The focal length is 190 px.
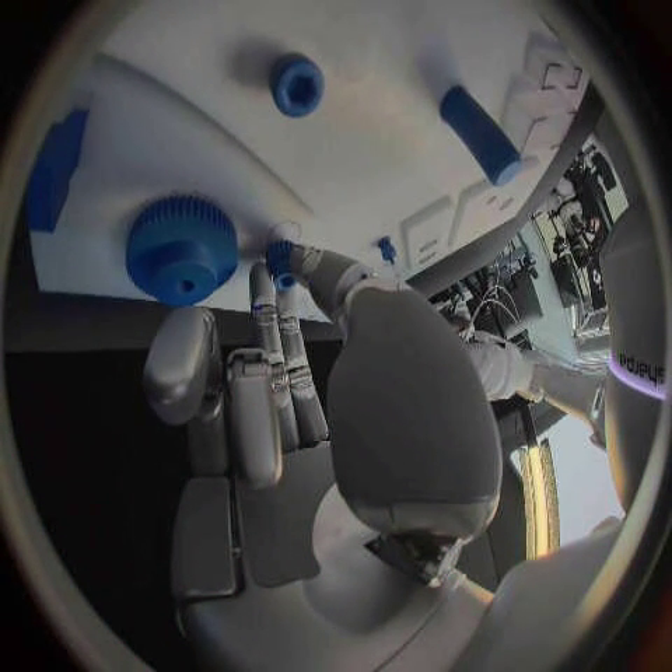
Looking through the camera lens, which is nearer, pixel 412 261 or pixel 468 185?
pixel 468 185

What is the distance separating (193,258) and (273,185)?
0.047 m

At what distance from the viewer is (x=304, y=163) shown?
0.216 ft

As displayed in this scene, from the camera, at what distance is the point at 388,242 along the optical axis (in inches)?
6.41

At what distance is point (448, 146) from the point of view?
0.258ft

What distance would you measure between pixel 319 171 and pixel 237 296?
0.365 ft

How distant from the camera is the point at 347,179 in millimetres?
84

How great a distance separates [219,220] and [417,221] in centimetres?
15.4

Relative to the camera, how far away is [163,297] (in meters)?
0.074

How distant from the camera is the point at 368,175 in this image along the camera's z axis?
0.280ft

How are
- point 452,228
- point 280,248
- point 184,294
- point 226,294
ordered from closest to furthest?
point 184,294
point 280,248
point 226,294
point 452,228

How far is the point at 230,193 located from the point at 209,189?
0.034ft

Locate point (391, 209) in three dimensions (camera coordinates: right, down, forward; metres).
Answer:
(0.047, -0.078, 0.129)

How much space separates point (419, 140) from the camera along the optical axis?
7.0cm

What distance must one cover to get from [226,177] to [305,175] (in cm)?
3.6

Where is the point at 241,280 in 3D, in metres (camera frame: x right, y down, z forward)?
(-0.069, -0.034, 0.134)

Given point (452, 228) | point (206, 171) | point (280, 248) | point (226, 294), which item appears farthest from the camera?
point (452, 228)

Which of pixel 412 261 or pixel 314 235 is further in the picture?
pixel 412 261

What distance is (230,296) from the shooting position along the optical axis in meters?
0.144

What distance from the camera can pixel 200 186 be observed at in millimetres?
61

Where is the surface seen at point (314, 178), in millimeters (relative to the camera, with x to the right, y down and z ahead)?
(-8, -58, 75)

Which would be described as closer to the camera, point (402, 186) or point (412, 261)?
point (402, 186)

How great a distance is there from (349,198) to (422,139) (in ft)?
0.159
